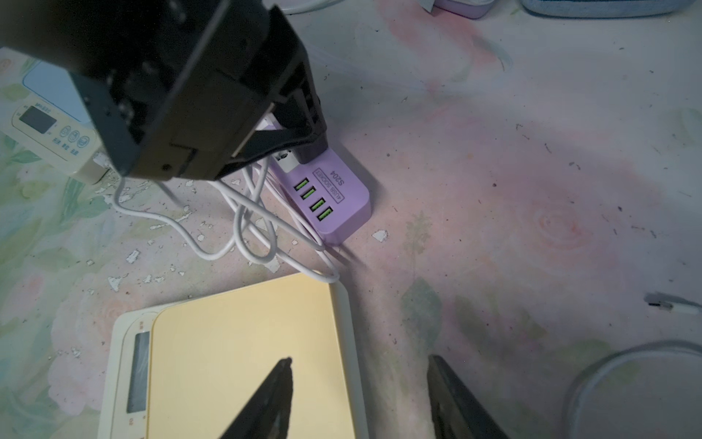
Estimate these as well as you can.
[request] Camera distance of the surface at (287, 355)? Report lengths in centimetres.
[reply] 15.4 centimetres
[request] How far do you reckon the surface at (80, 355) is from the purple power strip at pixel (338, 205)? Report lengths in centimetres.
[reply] 24.4 centimetres
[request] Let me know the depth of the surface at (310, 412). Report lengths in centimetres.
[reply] 14.4 centimetres
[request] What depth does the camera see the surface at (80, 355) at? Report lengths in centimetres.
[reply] 20.3 centimetres
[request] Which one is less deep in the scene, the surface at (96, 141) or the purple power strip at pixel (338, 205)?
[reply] the purple power strip at pixel (338, 205)
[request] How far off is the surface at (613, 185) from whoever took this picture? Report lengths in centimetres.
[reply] 20.3 centimetres
